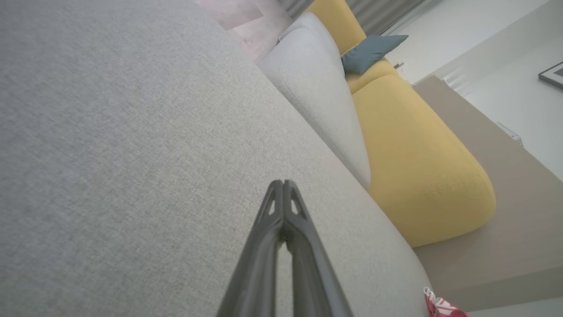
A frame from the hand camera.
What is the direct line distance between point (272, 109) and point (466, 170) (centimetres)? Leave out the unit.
70.9
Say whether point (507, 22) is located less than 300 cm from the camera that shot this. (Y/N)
Y
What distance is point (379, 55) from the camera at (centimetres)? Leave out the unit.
166.2
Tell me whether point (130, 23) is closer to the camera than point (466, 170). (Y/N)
Y
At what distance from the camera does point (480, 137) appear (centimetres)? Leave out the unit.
102.5
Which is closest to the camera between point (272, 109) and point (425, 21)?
point (272, 109)
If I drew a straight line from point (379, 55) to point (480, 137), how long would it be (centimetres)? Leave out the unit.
99.4
